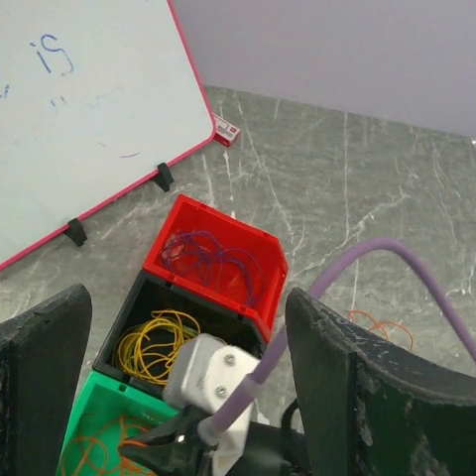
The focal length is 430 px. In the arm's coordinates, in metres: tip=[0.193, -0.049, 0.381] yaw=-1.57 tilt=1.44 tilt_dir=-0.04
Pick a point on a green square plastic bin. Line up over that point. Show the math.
Green square plastic bin: pixel (108, 401)
Going straight down, the gripper lands at: (94, 429)
Error right in the picture ~ 0.009 m
Error up in the picture ~ 0.023 m
Picture right, in the arm's axes = (cos(yaw), sin(yaw)) = (cos(-1.57), sin(-1.57)) = (0.001, -1.000)
Picture up, in the arm's axes = (-sin(yaw), cos(yaw)) = (1.000, 0.001)
Move = error right * picture right + error up * picture up = 0.009 * (0.001, -1.000) + 0.023 * (1.000, 0.001) = (0.023, -0.009) m
New position = tip + move = (0.193, -0.049) + (0.023, -0.009) = (0.216, -0.058) m
Distance to move = sqrt(0.023**2 + (-0.009)**2) = 0.025 m
Lined up to begin with (within 0.02 m)? 0.025 >= 0.02, so no
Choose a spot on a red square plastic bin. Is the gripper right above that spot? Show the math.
Red square plastic bin: pixel (213, 255)
Going straight down, the gripper lands at: (94, 429)
Error right in the picture ~ 0.130 m
Error up in the picture ~ 0.228 m
Picture right, in the arm's axes = (cos(yaw), sin(yaw)) = (cos(-1.57), sin(-1.57)) = (0.001, -1.000)
Picture up, in the arm's axes = (-sin(yaw), cos(yaw)) = (1.000, 0.001)
Move = error right * picture right + error up * picture up = 0.130 * (0.001, -1.000) + 0.228 * (1.000, 0.001) = (0.228, -0.130) m
New position = tip + move = (0.193, -0.049) + (0.228, -0.130) = (0.421, -0.179) m
Distance to move = sqrt(0.228**2 + (-0.130)**2) = 0.262 m
Lined up (within 0.02 m)? 0.262 >= 0.02, so no
